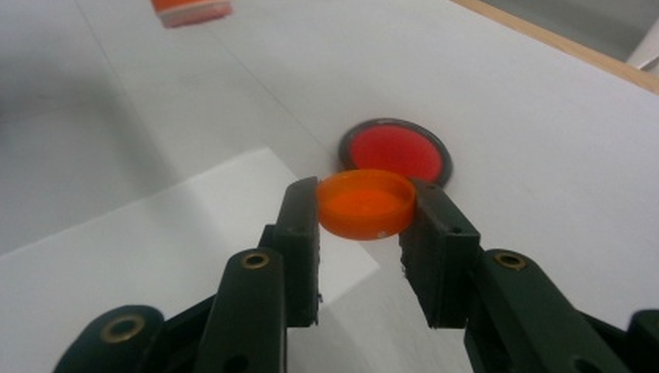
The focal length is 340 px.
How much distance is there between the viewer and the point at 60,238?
0.543ft

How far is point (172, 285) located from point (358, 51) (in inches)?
10.02

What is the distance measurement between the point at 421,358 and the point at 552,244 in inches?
3.98

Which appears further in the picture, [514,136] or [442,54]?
[442,54]

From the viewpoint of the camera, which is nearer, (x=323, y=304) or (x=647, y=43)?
(x=323, y=304)

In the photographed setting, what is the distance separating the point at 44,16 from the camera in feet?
1.03

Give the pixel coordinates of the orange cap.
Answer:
(368, 205)

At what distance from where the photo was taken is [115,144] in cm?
21.1

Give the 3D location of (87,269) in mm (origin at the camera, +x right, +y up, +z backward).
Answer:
(-110, -38, -156)

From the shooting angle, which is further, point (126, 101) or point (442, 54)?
point (442, 54)

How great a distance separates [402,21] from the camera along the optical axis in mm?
369

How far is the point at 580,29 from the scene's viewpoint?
4.434 feet

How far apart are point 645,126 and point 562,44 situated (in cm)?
18.0

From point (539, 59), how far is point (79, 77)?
0.40m

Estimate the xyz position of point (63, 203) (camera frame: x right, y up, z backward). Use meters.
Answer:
(-0.140, -0.009, -0.179)

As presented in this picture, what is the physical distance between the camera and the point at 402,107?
26.0 cm

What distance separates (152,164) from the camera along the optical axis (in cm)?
20.2

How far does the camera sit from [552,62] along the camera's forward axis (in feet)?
1.08
